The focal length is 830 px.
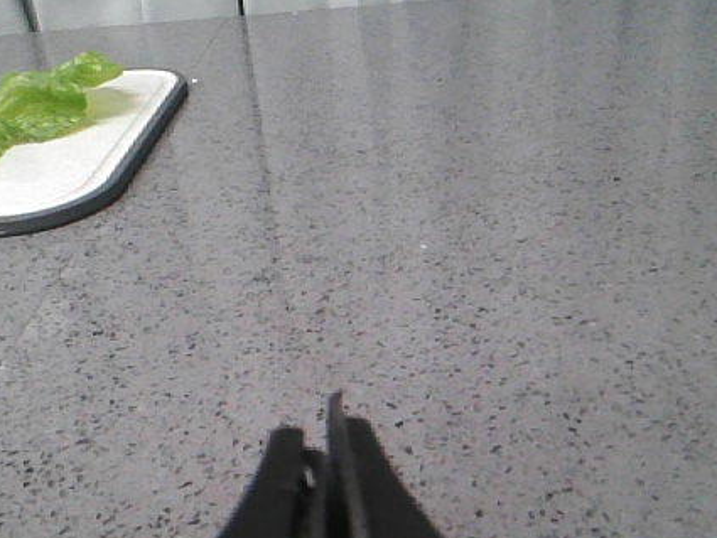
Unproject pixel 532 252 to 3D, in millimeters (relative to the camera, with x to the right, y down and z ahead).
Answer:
(66, -7, 324)

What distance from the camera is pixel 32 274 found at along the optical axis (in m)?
0.333

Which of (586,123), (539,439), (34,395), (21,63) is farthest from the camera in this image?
(21,63)

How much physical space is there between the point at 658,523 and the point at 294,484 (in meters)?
0.139

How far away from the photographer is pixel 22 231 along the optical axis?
36.6 centimetres

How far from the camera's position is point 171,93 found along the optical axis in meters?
0.521

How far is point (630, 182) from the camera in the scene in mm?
373

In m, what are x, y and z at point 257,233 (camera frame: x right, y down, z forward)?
(-0.043, -0.015, 0.352)

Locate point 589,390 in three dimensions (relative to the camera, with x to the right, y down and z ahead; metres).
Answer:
(0.067, 0.035, 0.248)

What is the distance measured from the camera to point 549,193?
0.368 m

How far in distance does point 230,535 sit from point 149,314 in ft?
0.739

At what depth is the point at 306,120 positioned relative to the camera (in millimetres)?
478

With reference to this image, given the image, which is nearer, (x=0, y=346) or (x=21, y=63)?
(x=0, y=346)

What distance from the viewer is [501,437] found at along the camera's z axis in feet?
0.763

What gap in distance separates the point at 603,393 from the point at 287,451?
0.165m

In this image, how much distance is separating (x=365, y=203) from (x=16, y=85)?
0.236 metres

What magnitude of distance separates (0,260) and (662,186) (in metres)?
0.284

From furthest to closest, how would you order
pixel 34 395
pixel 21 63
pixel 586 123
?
pixel 21 63 → pixel 586 123 → pixel 34 395

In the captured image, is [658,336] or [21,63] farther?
[21,63]

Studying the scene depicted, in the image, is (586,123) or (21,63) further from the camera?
(21,63)

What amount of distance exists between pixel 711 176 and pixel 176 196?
9.49 inches

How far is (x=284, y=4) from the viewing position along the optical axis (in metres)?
0.746

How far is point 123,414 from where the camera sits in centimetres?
25.0
